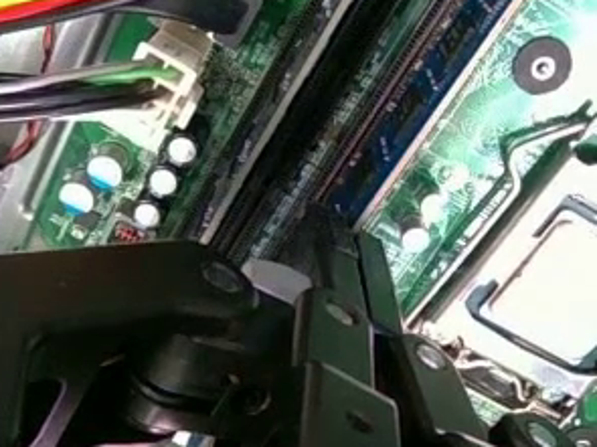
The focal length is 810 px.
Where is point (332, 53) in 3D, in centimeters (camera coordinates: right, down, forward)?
(0.7, -3.4, 16.6)

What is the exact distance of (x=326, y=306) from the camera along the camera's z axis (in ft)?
0.402

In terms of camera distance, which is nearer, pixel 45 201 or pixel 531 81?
pixel 531 81

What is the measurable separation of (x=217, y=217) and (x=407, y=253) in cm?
4.9

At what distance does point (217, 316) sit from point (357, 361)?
2.1cm

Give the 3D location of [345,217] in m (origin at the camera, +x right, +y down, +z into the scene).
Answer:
(0.010, -0.001, 0.183)

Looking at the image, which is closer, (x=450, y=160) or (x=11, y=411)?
(x=11, y=411)

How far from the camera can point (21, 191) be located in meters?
0.198

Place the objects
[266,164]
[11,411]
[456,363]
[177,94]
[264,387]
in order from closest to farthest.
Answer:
[11,411]
[264,387]
[177,94]
[266,164]
[456,363]

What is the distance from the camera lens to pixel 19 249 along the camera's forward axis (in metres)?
0.202

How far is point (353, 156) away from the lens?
0.179 m

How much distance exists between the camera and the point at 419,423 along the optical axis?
11.0cm

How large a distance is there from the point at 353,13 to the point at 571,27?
4.5 centimetres

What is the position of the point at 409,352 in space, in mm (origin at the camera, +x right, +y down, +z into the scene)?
(18, 21, 127)

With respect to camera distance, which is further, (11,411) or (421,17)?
(421,17)

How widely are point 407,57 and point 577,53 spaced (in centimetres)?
3.5

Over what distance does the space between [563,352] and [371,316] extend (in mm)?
83

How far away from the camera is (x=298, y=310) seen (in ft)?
0.398

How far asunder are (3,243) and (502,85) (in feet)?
0.420

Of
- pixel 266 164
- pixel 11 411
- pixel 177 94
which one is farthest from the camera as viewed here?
pixel 266 164

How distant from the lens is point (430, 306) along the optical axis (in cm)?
19.5

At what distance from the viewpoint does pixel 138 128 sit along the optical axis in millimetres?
157

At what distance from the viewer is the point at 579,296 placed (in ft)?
0.621
